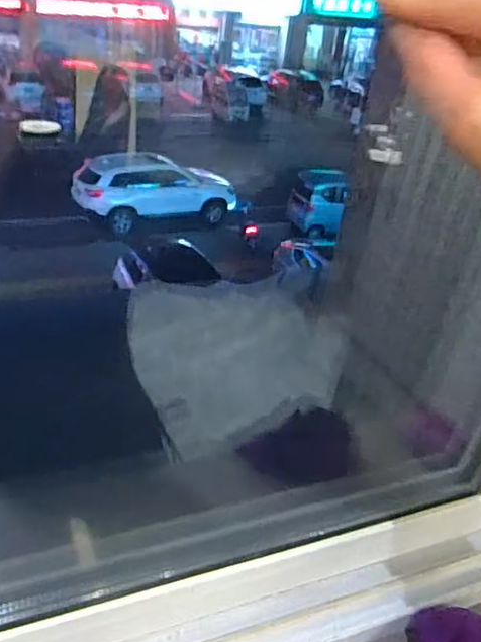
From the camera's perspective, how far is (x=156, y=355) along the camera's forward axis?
249.1cm

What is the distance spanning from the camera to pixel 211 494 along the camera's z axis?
0.627 m

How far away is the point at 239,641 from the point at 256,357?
97.75 inches

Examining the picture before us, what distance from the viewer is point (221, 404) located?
2258 mm

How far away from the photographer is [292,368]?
2.827m

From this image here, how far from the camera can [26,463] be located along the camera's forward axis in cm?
83.2

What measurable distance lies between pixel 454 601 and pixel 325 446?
228 millimetres

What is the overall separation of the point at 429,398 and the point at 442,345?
0.249 feet

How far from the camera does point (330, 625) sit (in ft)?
1.579

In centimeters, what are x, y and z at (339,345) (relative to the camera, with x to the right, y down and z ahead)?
(19.8, 5.7, 116.8)

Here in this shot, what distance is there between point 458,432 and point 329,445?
5.99 inches

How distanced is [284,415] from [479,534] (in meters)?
0.261

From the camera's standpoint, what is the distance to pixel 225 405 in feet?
7.416

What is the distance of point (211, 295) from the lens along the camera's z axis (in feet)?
9.637

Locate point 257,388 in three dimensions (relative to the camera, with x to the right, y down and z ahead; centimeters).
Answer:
(7.0, 31.7, 251.0)

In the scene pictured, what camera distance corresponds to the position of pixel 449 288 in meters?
0.777

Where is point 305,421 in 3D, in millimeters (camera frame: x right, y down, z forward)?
(82, 132, 715)
